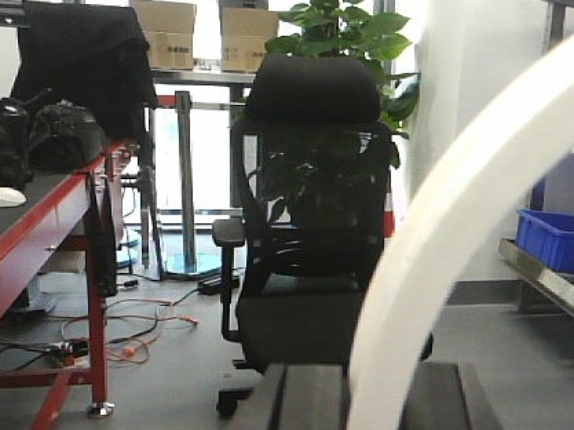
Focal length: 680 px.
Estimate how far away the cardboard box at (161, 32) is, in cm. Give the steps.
True size ~ 27.1 cm
Edges: (160, 67), (162, 1)
Size in pixels = sqrt((162 - 160)**2 + (67 - 1)**2) = 66 px
Distance from the camera = focal length * true size / size in pixels = 680 * 27.1 / 66 = 279.2 cm
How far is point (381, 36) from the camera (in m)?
3.035
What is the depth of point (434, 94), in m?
2.931
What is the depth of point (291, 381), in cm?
9.5
